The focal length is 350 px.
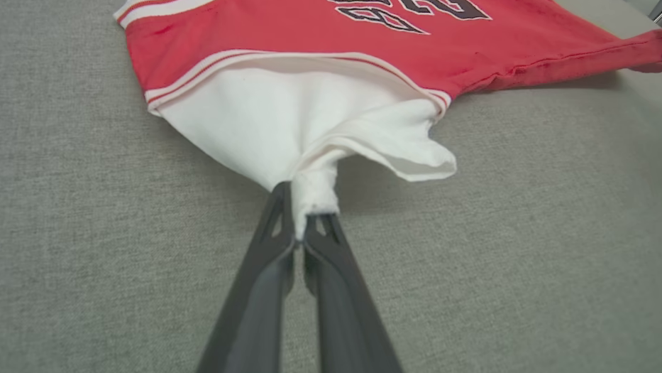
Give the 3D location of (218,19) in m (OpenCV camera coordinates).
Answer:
(-0.070, -0.105, 0.205)

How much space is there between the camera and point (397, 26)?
10.41 inches

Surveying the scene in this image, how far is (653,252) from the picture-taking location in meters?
0.237

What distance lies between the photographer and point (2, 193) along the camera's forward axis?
12.6 cm

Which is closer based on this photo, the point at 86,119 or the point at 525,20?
the point at 86,119

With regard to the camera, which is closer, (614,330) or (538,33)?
(614,330)

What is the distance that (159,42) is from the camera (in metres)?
0.186

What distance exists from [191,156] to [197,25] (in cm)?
9.3

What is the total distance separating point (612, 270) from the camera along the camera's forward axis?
21.7 centimetres

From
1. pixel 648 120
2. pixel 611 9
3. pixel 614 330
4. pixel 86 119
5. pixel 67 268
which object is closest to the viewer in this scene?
pixel 67 268

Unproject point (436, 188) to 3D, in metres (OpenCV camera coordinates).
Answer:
(0.057, 0.001, 0.199)

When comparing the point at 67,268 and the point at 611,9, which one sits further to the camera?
the point at 611,9

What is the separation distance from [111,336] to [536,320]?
19.3 centimetres

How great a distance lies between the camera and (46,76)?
0.518ft

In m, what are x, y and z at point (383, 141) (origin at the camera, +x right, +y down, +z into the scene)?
(0.020, -0.018, 0.137)

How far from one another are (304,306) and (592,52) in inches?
12.25

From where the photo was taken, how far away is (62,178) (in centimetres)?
13.7

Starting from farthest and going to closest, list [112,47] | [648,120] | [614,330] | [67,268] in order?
[648,120] > [614,330] > [112,47] > [67,268]

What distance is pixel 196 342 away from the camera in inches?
5.06

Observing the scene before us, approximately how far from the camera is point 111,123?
156 mm

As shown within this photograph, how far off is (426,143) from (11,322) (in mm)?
173

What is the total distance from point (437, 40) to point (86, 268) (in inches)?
10.64

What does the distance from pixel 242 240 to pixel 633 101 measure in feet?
1.206
